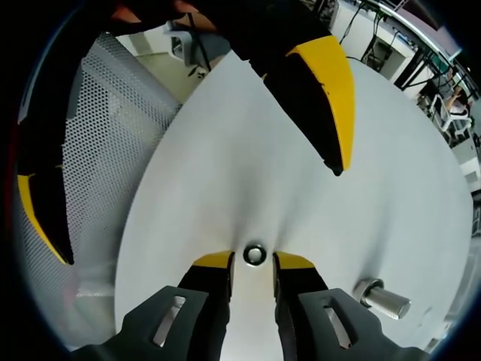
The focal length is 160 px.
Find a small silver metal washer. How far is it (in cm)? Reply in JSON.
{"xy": [255, 255], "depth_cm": 12.3}
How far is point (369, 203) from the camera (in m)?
0.129
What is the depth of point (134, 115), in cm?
12.6
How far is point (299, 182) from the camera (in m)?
0.137
